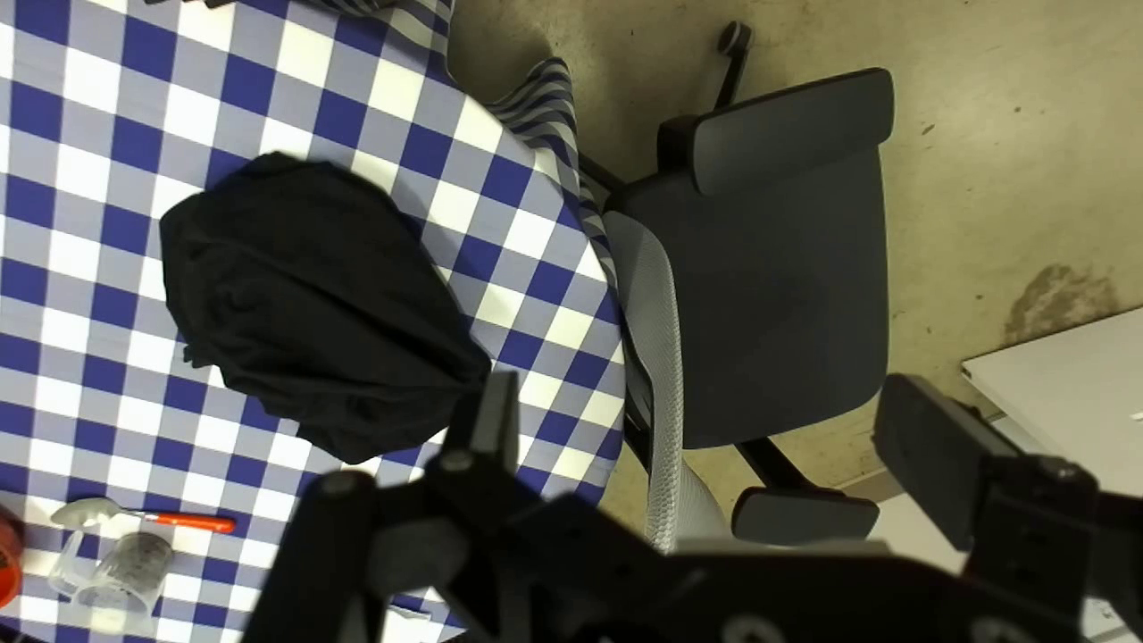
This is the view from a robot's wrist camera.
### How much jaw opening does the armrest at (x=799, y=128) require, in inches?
about 4.1 inches

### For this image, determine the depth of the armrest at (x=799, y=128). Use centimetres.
about 82.3 centimetres

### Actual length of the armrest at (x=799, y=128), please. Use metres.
about 0.275 metres

